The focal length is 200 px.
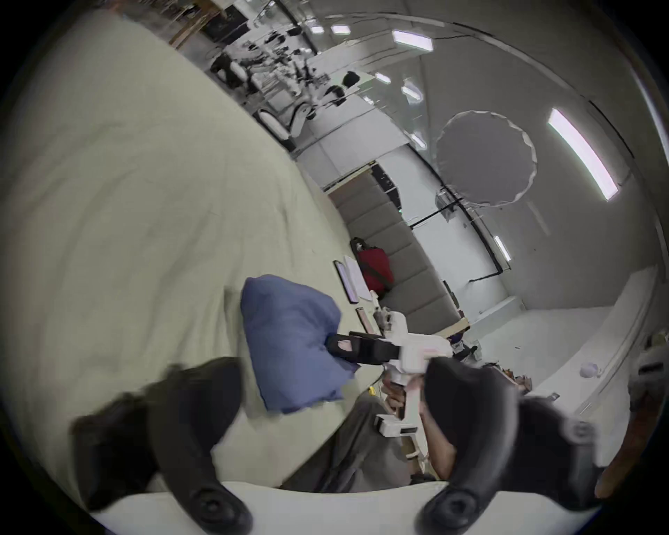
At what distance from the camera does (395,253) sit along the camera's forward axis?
104.8 centimetres

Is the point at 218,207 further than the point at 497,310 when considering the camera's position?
No

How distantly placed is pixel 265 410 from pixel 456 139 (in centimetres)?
186.3

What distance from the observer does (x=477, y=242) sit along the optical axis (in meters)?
5.421

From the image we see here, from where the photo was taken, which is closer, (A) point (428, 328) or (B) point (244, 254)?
(B) point (244, 254)

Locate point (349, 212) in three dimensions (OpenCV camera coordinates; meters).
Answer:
(0.094, -0.362, 1.247)

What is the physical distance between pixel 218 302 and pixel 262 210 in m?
0.265

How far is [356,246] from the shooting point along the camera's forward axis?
1.050 metres

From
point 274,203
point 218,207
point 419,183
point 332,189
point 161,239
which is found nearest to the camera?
point 161,239

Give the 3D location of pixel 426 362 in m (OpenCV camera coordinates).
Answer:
(0.156, 0.161, 0.288)

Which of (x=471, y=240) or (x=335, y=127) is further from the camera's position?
(x=471, y=240)

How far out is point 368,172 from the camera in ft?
4.197

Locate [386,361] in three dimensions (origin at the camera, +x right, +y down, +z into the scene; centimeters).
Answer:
(8.4, 15.1, 29.0)

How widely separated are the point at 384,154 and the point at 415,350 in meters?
2.941

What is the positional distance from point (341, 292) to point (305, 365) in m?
0.417

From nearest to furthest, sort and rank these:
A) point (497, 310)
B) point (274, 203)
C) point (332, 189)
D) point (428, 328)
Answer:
1. point (274, 203)
2. point (428, 328)
3. point (332, 189)
4. point (497, 310)

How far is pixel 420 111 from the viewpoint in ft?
19.248

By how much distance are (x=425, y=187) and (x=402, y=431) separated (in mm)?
7600

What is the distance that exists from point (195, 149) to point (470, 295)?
7.120 m

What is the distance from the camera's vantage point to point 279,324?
0.197m

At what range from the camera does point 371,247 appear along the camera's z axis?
1.056 metres

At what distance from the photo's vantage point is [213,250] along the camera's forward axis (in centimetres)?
22.2

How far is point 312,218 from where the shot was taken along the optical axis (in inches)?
27.96
